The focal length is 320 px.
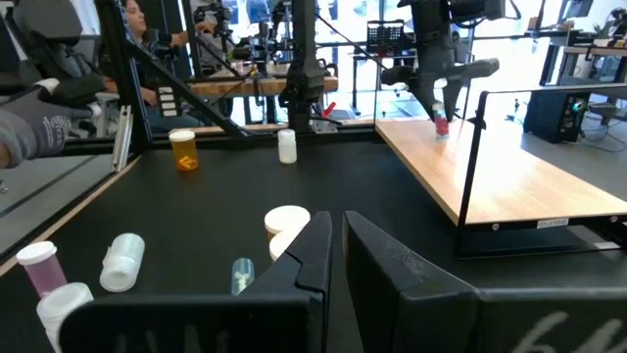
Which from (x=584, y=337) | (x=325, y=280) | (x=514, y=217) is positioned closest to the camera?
(x=584, y=337)

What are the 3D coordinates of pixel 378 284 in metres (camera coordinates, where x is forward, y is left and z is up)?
(0.069, -0.014, -0.023)

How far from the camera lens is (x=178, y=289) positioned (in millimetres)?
334

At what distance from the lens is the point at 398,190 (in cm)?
52.0

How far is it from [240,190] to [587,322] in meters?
0.527

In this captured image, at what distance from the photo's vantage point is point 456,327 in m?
0.041

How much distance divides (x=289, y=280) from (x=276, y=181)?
1.673 ft

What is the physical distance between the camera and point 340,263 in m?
0.350

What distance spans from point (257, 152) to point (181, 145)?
0.168 meters

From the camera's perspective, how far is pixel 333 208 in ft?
1.561

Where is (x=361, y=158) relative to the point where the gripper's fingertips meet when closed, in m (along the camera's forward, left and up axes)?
(0.548, -0.089, 0.057)

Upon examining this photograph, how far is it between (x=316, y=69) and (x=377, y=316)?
0.642 m

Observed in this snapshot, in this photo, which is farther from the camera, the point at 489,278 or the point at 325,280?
the point at 489,278

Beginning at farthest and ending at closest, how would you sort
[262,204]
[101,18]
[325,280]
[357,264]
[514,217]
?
[101,18] > [262,204] > [514,217] > [357,264] > [325,280]

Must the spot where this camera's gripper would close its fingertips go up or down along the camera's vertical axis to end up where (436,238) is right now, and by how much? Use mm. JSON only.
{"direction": "down", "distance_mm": 59}

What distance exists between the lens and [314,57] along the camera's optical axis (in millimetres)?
652

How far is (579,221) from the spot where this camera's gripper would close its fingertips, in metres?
0.345

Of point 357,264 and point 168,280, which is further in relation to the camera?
point 168,280

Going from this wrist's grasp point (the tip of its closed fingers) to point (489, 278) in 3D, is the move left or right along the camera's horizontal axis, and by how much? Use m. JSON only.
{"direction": "right", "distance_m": 0.174}

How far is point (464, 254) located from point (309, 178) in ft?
0.958

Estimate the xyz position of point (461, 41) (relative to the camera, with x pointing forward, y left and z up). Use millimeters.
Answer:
(490, -230, 210)

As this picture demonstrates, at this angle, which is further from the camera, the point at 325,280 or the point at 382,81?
the point at 382,81

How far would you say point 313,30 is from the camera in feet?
2.073

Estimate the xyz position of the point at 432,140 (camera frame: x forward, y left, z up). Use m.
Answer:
(0.529, -0.198, 0.060)

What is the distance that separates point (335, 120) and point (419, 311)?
0.765 m

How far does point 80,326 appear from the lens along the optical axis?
3.3cm

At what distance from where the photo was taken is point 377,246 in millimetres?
78
